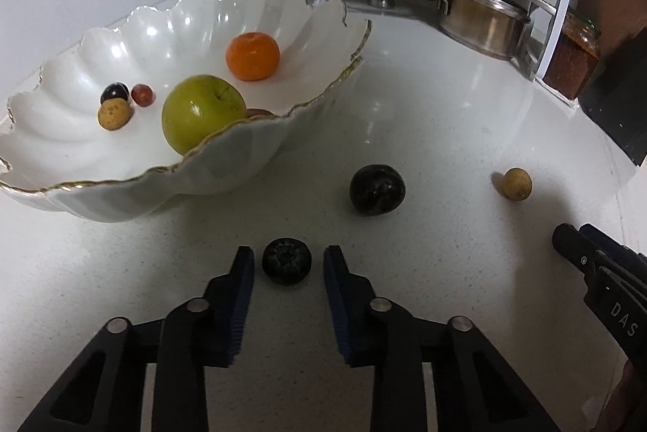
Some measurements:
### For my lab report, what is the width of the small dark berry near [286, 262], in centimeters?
~2.2 cm

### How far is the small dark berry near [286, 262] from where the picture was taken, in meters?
~0.116 m

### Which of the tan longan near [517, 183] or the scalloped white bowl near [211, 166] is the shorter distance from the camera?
The scalloped white bowl

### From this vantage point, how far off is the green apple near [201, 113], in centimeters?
~13.0 cm

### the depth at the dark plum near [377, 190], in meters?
~0.129 m

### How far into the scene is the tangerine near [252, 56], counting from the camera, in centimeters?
~19.6 cm

